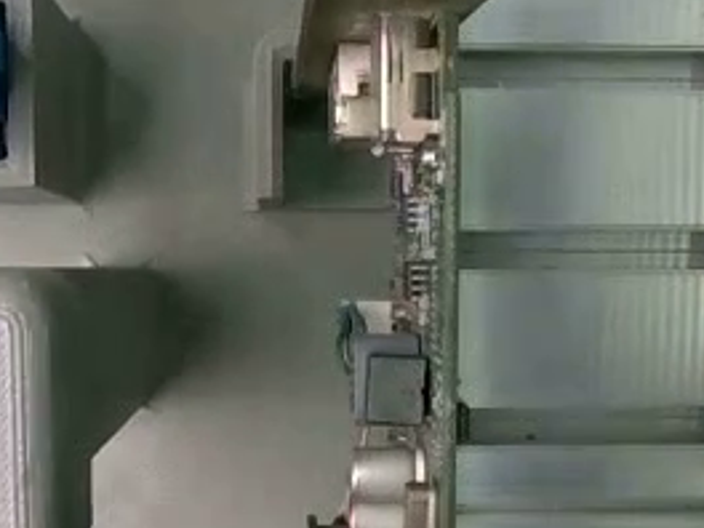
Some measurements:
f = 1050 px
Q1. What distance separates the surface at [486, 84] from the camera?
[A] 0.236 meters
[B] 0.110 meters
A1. [A]

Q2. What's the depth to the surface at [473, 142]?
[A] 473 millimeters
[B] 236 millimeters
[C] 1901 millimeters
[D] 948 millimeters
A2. [B]

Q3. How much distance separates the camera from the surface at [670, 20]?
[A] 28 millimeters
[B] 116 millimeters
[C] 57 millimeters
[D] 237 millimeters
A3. [D]

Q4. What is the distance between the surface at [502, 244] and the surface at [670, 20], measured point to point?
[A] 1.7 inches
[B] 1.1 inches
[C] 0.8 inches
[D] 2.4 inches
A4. [D]

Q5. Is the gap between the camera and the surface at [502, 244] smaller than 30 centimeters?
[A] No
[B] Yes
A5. [B]

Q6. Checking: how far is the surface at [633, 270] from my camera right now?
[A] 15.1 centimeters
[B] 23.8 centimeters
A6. [B]

